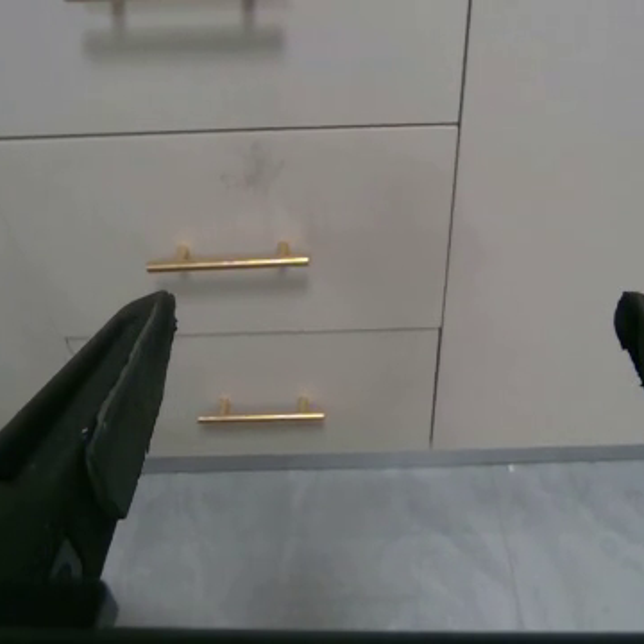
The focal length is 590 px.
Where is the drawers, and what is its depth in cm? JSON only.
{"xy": [217, 197], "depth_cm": 52.6}
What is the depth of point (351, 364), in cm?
67.8
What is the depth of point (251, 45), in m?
0.439
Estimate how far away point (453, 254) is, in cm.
57.2
